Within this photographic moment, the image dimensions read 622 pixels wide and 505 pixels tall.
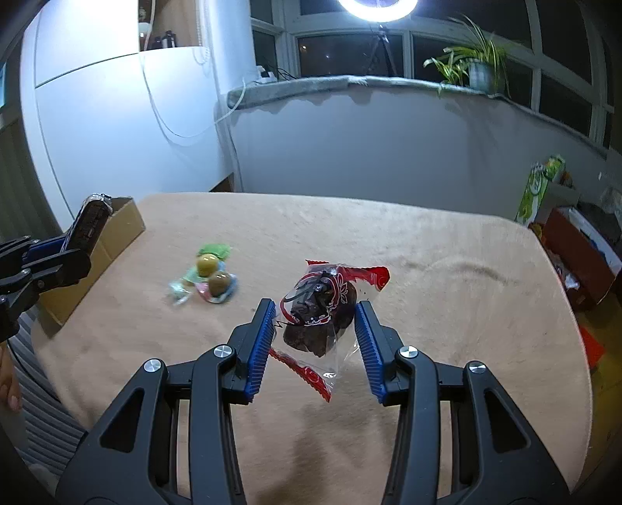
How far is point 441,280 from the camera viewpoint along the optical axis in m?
0.23

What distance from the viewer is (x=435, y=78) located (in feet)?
1.82

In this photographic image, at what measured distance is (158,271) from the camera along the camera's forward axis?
0.903ft

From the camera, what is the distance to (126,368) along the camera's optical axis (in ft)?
0.54

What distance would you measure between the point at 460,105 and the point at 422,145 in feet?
0.61

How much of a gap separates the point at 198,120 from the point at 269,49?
0.82m

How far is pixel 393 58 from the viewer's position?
540mm

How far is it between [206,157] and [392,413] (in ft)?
2.77

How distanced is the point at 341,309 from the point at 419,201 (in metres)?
0.75

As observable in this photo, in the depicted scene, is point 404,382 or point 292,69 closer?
point 404,382

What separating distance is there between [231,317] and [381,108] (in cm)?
67.7

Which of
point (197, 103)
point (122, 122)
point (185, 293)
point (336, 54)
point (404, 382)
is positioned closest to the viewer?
point (404, 382)

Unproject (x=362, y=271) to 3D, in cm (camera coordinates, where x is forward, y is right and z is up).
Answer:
(12.8, 2.7, -1.4)

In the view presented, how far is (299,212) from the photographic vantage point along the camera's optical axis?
0.35 meters

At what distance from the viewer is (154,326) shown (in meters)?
0.21

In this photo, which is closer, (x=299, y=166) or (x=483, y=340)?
(x=483, y=340)

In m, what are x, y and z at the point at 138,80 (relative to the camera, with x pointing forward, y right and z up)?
(0.378, -0.444, 0.422)

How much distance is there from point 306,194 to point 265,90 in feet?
1.33

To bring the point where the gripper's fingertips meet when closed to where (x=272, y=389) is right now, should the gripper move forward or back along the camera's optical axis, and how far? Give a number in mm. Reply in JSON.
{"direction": "forward", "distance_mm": 31}

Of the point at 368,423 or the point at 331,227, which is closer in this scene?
the point at 368,423

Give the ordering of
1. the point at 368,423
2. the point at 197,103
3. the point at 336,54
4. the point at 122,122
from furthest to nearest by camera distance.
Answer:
1. the point at 336,54
2. the point at 197,103
3. the point at 122,122
4. the point at 368,423

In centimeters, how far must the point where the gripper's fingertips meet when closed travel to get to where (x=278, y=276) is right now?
13.4

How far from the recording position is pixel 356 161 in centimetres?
73.0

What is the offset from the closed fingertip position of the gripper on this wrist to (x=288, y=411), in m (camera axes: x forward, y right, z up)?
(0.016, -0.018, -0.085)

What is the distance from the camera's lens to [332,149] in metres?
0.73

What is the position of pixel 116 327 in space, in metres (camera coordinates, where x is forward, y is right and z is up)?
(0.201, -0.232, -0.098)

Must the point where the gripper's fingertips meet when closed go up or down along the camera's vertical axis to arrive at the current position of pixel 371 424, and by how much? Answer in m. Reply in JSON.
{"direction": "down", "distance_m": 0.090}
